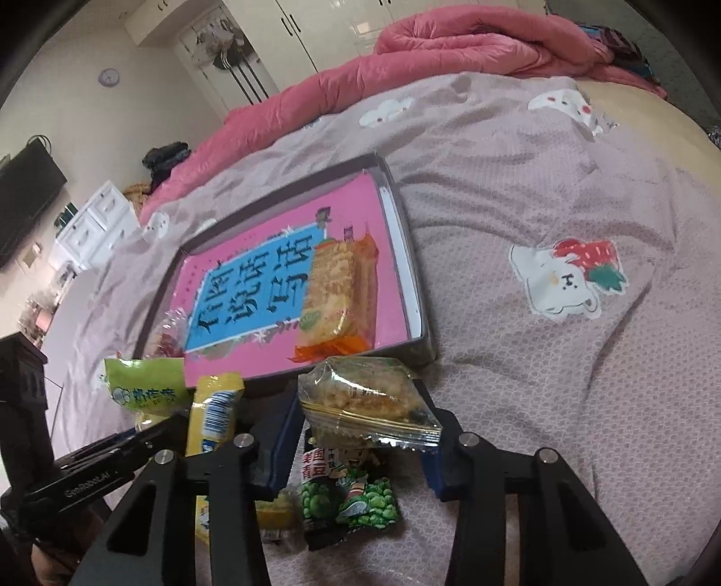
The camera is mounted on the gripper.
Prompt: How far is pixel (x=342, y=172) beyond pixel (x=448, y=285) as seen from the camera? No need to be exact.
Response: It's 10 cm farther away.

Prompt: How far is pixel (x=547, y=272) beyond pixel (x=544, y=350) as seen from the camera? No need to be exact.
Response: It's 3 cm farther away.

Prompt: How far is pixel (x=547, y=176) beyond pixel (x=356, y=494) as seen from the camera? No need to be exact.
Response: It's 7 cm farther away.

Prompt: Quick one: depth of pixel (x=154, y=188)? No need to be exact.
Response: 138 cm from the camera.

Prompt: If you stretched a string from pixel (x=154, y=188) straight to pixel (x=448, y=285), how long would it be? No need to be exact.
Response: Close to 207 cm.

